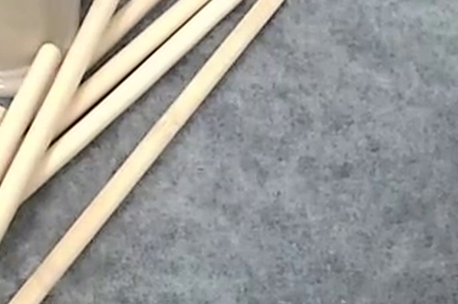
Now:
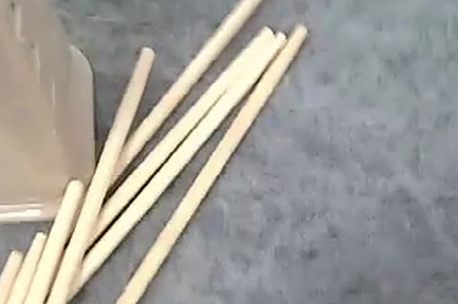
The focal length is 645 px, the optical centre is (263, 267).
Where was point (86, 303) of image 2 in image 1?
[49, 202]
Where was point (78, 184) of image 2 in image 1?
[53, 50]
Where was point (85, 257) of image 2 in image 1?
[51, 146]
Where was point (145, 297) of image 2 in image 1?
[127, 203]
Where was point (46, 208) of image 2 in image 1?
[6, 80]
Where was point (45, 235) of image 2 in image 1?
[0, 115]
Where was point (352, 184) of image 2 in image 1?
[401, 90]
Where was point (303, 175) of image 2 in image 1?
[340, 73]
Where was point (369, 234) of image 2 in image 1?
[420, 151]
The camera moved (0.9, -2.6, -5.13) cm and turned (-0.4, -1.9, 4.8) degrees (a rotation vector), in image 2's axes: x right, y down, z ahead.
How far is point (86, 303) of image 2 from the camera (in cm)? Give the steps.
Match in image 1: (49, 202)
Lens distortion: small
With the camera's turn undone = (49, 202) rotated by (0.4, 1.9, -4.8) degrees = (68, 215)
Parallax in y = 215 - 303 = -88 px
Pixels from centre = 215 - 267 = -52 px
Depth = (focal length * move down - pixels from centre * move ahead) / parallax = (645 * (-2.6) - (-52) * (-5.13)) / (-88) = (-1677 - 266.76) / (-88) = -1943.76 / (-88) = 22.1 cm
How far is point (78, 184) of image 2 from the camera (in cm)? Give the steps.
Match in image 1: (53, 50)
Lens distortion: small
With the camera's turn undone = (53, 50) rotated by (0.4, 1.9, -4.8) degrees = (59, 65)
Parallax in y = 65 - 184 = -119 px
Pixels from centre = 65 - 267 = -202 px
Depth = (focal length * move down - pixels from centre * move ahead) / parallax = (645 * (-2.6) - (-202) * (-5.13)) / (-119) = (-1677 - 1036.26) / (-119) = -2713.26 / (-119) = 22.8 cm
